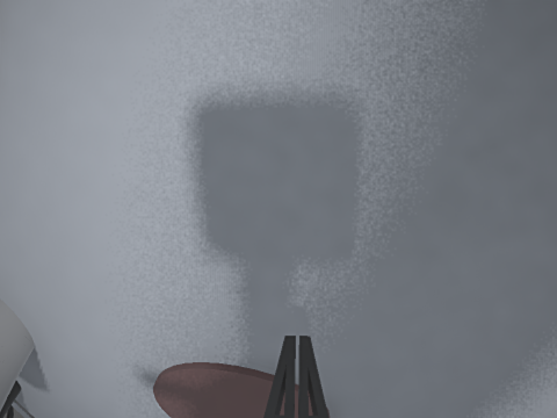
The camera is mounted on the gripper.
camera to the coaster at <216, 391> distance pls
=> 13.3 cm.
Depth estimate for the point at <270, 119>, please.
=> 8.1 cm.
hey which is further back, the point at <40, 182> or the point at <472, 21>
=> The point at <40, 182>.
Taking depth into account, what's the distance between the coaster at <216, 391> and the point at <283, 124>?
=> 13.1 cm.
